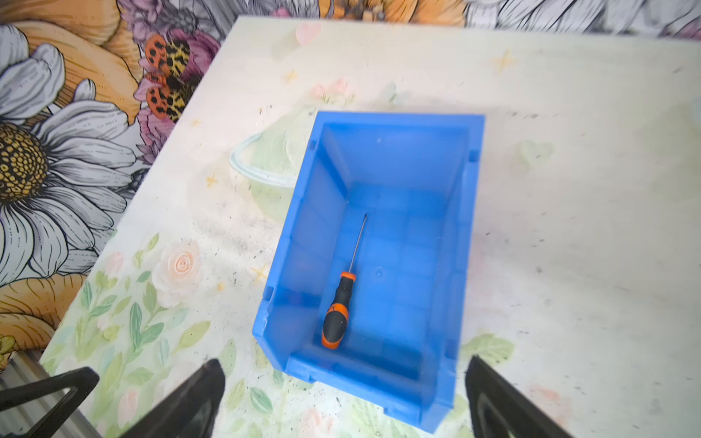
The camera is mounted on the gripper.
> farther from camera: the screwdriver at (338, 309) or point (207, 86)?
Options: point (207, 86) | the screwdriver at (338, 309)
point (207, 86)
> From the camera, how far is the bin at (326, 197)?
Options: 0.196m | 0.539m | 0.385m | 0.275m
0.275m
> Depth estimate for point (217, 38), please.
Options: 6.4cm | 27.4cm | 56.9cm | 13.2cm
56.9cm
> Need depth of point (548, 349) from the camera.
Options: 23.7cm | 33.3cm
23.7cm
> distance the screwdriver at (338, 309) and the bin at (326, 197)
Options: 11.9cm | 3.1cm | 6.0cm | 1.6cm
11.9cm
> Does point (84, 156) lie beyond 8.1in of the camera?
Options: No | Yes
Yes
